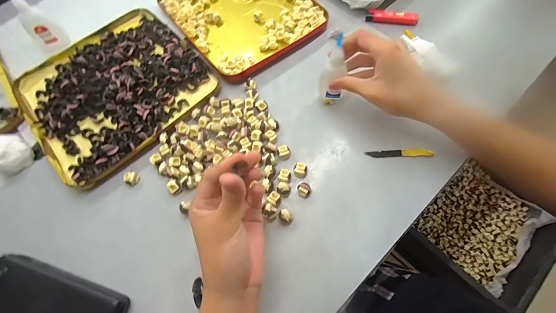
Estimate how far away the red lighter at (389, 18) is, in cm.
43.8
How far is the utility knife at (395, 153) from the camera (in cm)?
34.9
